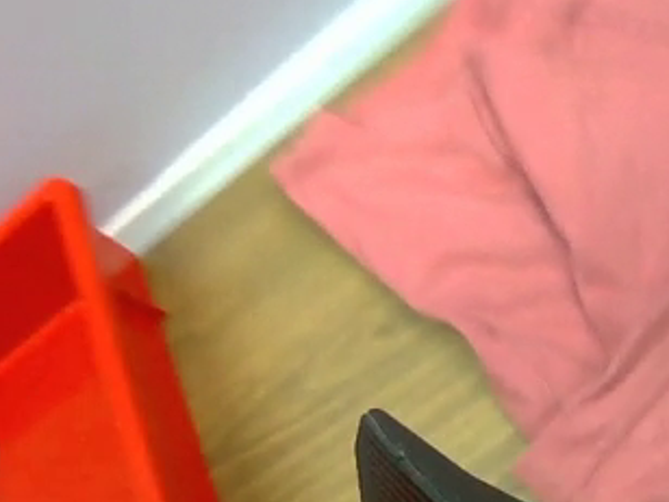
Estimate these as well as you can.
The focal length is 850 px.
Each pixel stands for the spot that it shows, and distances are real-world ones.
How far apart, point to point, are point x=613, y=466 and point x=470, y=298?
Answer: ~9.6 centimetres
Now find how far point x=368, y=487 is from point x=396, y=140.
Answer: ~30.5 centimetres
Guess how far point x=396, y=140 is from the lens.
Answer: ~43.4 centimetres
